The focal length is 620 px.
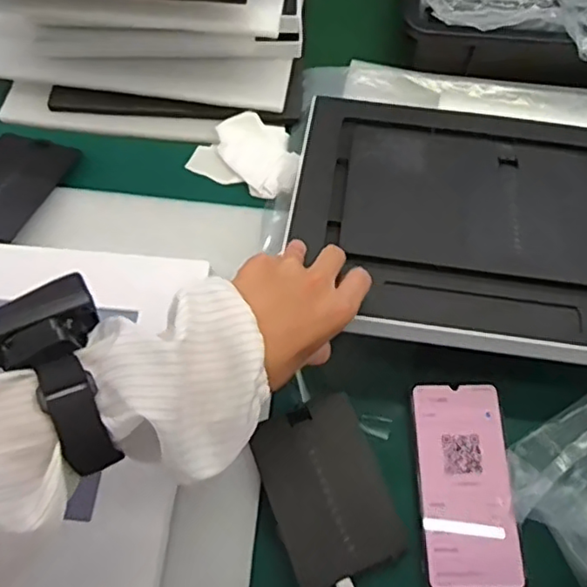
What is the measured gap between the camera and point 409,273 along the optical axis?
459 millimetres

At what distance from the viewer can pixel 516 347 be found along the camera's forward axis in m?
0.426

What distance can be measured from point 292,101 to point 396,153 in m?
0.127

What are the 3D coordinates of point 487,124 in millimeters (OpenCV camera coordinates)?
(178, -155, 553)

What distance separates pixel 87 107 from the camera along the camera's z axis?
60.4cm

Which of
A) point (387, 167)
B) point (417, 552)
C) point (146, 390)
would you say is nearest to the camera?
point (146, 390)

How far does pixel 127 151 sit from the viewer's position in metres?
0.587

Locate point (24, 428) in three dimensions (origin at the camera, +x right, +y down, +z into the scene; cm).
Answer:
(-12.9, 6.5, 30.7)

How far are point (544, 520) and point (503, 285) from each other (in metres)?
0.164

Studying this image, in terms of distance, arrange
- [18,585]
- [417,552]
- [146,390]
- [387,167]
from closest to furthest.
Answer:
[146,390], [18,585], [417,552], [387,167]

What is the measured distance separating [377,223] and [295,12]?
22.2 cm

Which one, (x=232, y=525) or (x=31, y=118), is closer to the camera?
(x=232, y=525)

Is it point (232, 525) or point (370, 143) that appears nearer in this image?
point (232, 525)

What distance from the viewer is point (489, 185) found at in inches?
20.05

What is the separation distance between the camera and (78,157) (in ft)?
1.889

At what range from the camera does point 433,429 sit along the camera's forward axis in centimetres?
46.9

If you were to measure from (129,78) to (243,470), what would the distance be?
387 millimetres

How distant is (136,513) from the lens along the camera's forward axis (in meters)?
0.432

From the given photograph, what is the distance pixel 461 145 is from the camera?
536 mm

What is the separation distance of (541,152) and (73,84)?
0.448 m

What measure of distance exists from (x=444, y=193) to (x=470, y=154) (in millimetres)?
55

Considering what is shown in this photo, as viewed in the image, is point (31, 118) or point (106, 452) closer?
point (106, 452)

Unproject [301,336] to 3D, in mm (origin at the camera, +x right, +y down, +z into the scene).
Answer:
(5, 25, 363)
